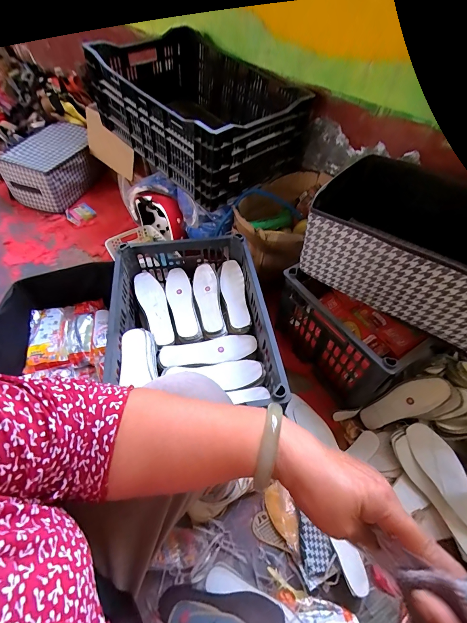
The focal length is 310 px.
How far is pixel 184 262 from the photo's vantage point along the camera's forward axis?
0.873m

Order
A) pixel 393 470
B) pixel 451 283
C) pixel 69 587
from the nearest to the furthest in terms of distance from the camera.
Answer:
pixel 69 587 < pixel 451 283 < pixel 393 470

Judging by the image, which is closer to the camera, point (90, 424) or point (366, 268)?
point (90, 424)

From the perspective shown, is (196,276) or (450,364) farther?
(196,276)

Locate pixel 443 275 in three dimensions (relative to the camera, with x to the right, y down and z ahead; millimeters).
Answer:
(371, -63, 540)

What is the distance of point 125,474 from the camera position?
0.261m

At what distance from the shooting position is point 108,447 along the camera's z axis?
266 millimetres

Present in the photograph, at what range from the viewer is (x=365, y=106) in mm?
846

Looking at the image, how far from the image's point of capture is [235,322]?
31.05 inches

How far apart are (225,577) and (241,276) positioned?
682 mm

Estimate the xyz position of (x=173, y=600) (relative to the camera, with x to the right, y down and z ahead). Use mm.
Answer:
(-116, 559, 591)

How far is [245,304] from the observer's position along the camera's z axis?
2.696 ft

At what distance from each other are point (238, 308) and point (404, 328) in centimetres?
48.7

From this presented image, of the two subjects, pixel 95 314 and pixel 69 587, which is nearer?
pixel 69 587

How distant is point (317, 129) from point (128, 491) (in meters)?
1.078

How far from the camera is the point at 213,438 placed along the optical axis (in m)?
0.258

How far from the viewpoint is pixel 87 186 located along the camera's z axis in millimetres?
1435

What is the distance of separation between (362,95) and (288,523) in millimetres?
1080

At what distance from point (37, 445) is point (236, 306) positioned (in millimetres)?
624

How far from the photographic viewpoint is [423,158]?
2.673ft

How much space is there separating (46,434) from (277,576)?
62.2 centimetres

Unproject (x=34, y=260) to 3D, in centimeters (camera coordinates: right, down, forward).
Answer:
(-79.9, -20.4, 122.9)

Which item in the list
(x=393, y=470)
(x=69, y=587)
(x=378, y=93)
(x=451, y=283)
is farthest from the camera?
(x=378, y=93)
